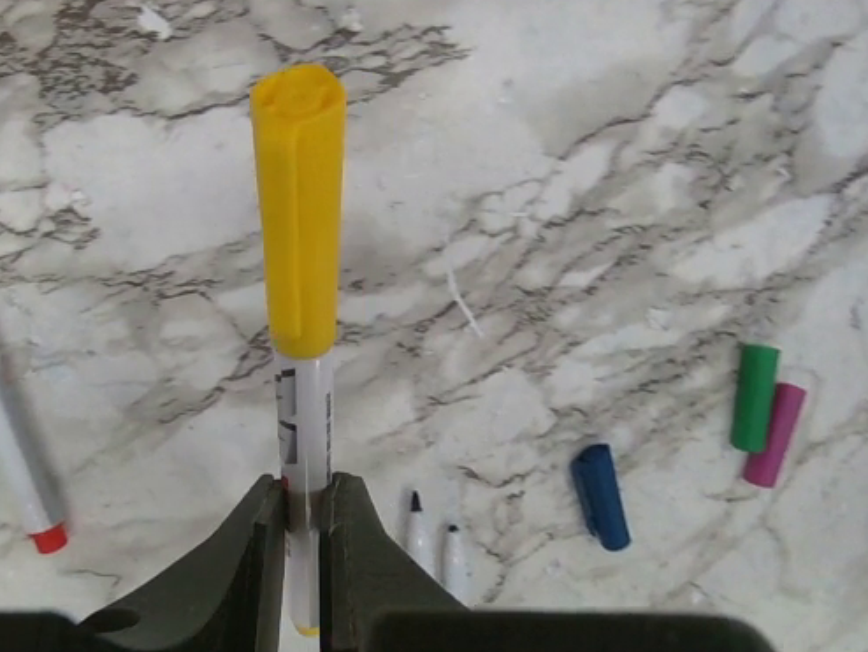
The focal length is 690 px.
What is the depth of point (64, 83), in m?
0.178
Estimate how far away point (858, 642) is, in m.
0.324
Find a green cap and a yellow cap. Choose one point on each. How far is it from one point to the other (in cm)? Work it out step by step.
Green cap: pixel (758, 359), depth ≈ 25.7 cm
Yellow cap: pixel (301, 101), depth ≈ 8.7 cm
Difference across the image ≈ 16.4 cm
Depth difference = 25.7 − 8.7 = 17.0 cm
Distance = √(difference across the image² + depth difference²) = √(16.4² + 17.0²) = 23.6 cm
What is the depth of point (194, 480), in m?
0.212
